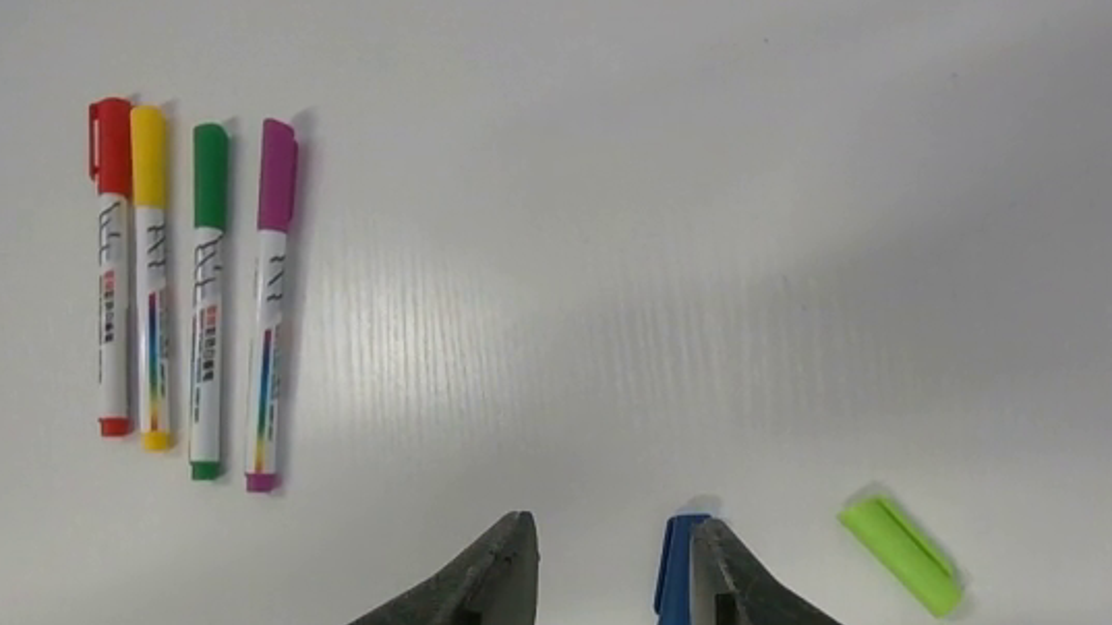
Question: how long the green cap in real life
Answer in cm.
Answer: 4

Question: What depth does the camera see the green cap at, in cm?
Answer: 24

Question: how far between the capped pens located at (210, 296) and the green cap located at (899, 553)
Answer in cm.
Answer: 27

